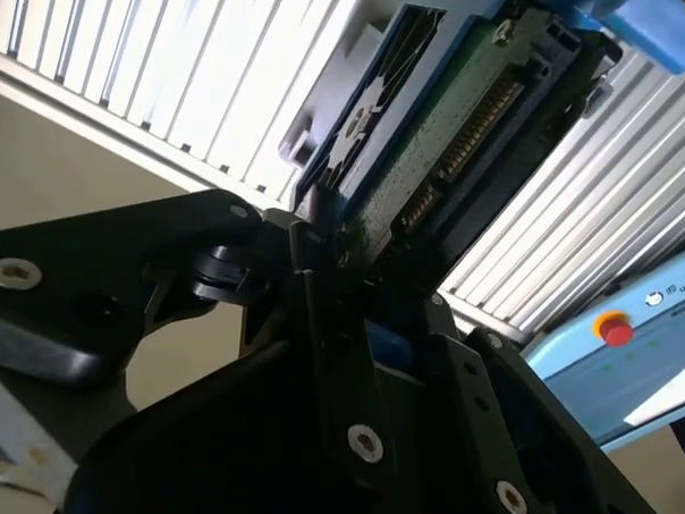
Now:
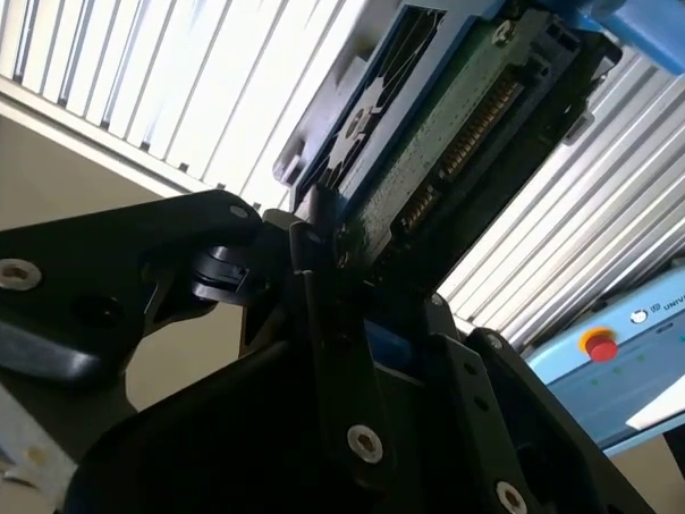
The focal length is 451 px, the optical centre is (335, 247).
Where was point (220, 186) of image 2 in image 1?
[224, 171]
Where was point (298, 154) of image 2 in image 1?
[307, 130]
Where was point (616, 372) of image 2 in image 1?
[629, 358]
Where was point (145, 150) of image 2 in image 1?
[146, 129]
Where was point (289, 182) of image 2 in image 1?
[297, 159]
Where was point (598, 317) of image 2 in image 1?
[611, 300]
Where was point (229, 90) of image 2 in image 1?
[234, 65]
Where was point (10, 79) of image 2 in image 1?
[5, 55]
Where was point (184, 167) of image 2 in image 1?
[186, 147]
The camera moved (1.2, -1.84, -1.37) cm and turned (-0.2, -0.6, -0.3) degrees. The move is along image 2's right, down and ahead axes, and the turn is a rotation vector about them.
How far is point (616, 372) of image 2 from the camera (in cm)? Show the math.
Match in image 1: (629, 358)
Lens distortion: small
With the camera's turn undone = (629, 358) rotated by (0.2, 0.6, 0.3) degrees = (635, 359)
Parallax in x = 635 - 616 = 19 px
Pixels from centre = 635 - 335 = 300 px
Depth = (focal length · move right - pixels from centre · move ahead) / parallax = (451 · 1.2 - 300 · (-1.37)) / 19 = (541.2 - (-411)) / 19 = 952.2 / 19 = 50.1 cm
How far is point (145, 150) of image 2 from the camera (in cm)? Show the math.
Match in image 1: (146, 129)
Lens distortion: small
With the camera's turn undone = (146, 129) rotated by (0.2, 0.6, 0.3) degrees = (152, 127)
Parallax in y = 127 - 150 = -23 px
Pixels from centre = 127 - 247 = -120 px
Depth = (focal length · move down - pixels from centre · move ahead) / parallax = (451 · (-1.84) - (-120) · (-1.37)) / (-23) = (-829.84 - 164.4) / (-23) = -994.24 / (-23) = 43.2 cm
